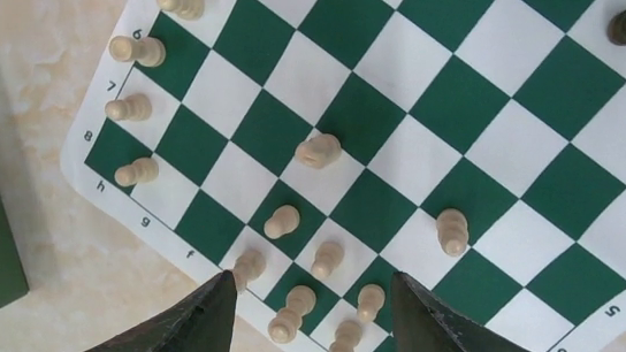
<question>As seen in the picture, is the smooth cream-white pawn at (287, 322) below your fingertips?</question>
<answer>yes</answer>
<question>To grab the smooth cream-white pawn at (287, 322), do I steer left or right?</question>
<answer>left</answer>
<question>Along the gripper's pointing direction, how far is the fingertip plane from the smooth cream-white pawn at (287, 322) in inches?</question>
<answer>1.3</answer>
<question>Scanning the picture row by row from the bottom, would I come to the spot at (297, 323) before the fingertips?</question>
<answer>yes</answer>
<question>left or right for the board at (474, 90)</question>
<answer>right</answer>
